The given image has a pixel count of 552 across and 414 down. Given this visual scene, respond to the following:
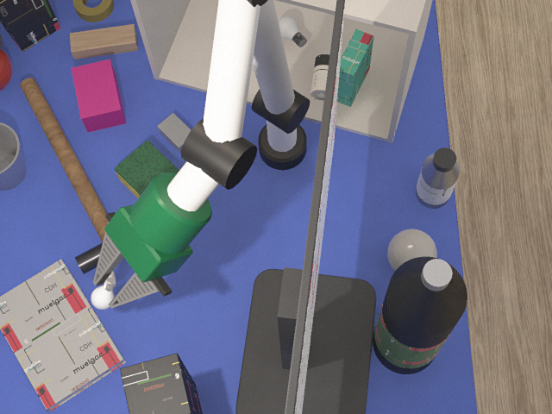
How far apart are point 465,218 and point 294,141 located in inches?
40.27

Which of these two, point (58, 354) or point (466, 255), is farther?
point (466, 255)

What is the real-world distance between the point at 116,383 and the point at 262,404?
0.656ft

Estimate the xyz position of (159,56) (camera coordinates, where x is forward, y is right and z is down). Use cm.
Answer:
(134.2, -17.4, -22.6)

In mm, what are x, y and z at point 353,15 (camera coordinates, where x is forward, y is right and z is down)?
(1057, 91, -226)

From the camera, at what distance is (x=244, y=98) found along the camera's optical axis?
0.892 m

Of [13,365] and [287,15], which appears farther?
[287,15]

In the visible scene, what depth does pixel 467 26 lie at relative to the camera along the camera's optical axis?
239.5 cm

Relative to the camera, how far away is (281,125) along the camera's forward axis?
1179 mm

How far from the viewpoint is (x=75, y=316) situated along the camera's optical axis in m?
1.216

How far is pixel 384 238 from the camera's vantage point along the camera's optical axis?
126.8 centimetres

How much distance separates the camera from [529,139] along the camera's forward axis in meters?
2.267

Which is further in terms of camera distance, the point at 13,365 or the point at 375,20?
the point at 13,365

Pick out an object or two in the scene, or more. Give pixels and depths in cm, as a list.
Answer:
- bulb [103,294]: 103.8 cm
- box [354,66]: 125.5 cm

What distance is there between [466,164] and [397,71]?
941 mm

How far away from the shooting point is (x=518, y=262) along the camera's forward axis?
2.148 metres

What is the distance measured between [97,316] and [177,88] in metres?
0.374

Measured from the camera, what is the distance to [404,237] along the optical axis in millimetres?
1202
